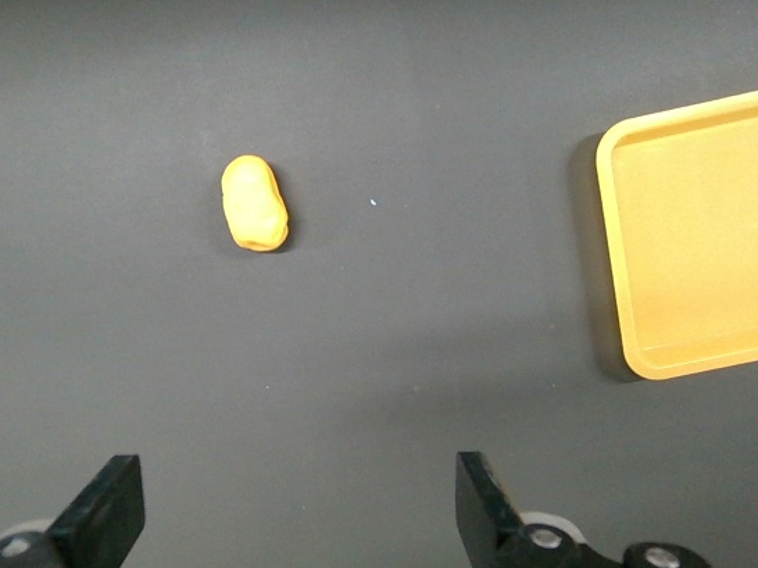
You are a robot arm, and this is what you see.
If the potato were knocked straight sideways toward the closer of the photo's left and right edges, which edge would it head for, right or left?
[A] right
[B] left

[B] left

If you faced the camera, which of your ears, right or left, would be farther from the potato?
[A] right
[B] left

[B] left

